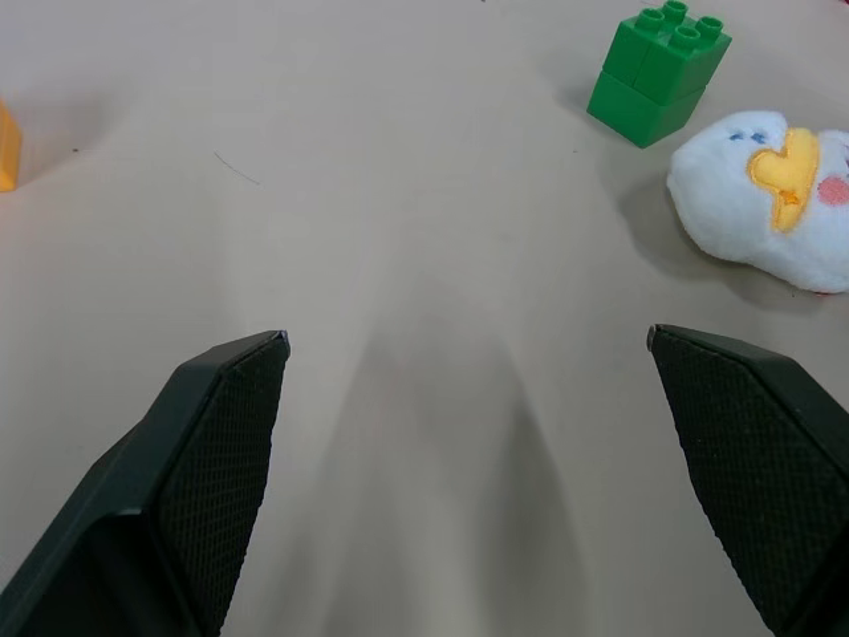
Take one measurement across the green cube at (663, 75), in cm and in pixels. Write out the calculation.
Real size: about 4.4 cm
Endpoints: (610, 45), (701, 96)
Apparent size = sqrt((701 - 610)^2 + (96 - 45)^2) = 104 px
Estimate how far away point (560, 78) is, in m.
0.25
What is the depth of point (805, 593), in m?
0.06
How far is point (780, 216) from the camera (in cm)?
16.0
